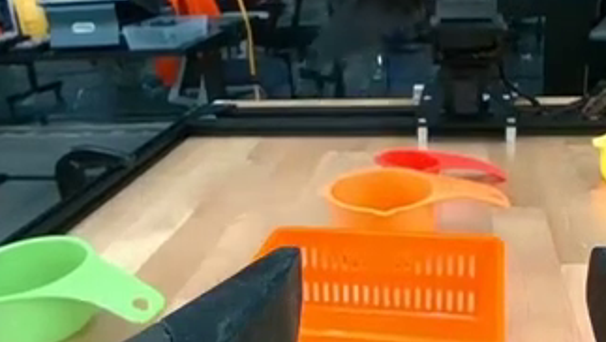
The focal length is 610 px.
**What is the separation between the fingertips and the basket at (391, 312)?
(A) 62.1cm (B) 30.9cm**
(B)

